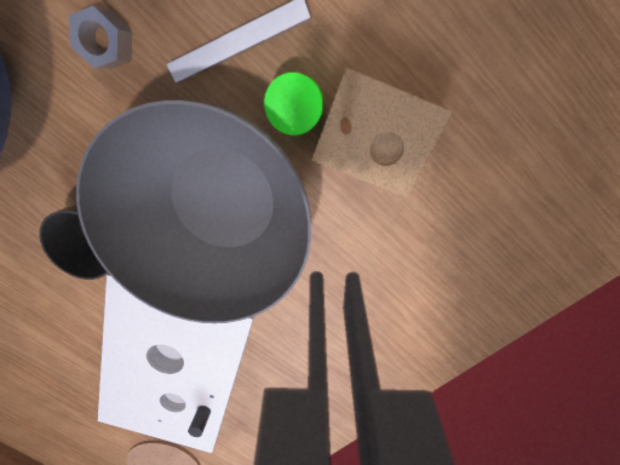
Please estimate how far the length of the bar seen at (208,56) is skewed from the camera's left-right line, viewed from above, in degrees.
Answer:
22 degrees.
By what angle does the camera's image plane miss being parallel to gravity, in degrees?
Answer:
66 degrees.
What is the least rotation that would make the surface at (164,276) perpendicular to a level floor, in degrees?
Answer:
26 degrees.
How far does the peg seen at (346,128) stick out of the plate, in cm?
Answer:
3.6 centimetres.
